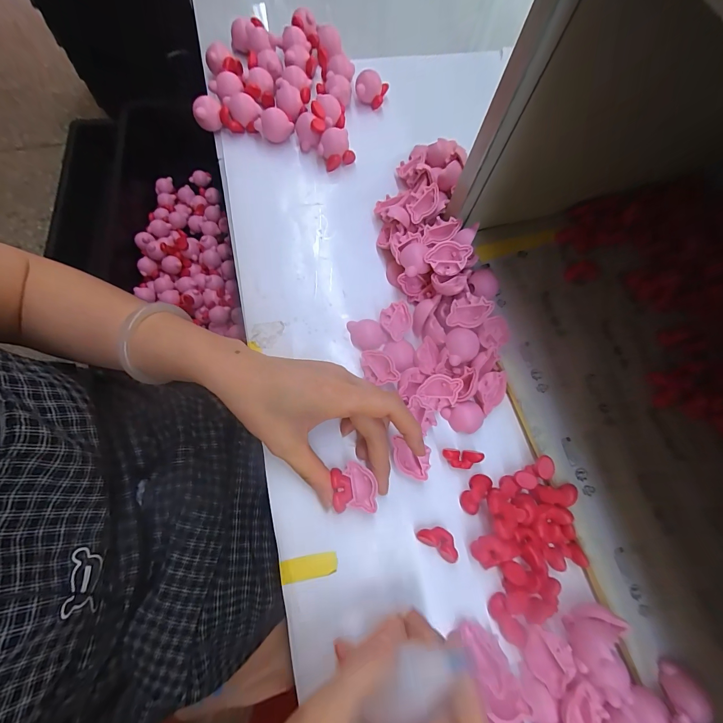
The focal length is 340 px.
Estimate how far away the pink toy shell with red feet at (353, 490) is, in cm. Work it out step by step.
Edge pixels: (354, 461), (354, 509)
Real size ≈ 3.5 cm
Size in pixels = 509 − 461 = 48 px
Distance = focal length × real size ÷ size in pixels = 340 × 3.5 ÷ 48 = 24.8 cm
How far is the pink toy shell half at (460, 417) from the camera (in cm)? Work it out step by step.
Edge pixels: (440, 414), (484, 414)
Real size ≈ 3.6 cm
Size in pixels = 484 − 440 = 44 px
Distance = focal length × real size ÷ size in pixels = 340 × 3.6 ÷ 44 = 27.8 cm
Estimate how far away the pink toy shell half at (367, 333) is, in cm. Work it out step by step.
Edge pixels: (349, 334), (386, 334)
Real size ≈ 3.2 cm
Size in pixels = 386 − 349 = 37 px
Distance = focal length × real size ÷ size in pixels = 340 × 3.2 ÷ 37 = 29.4 cm
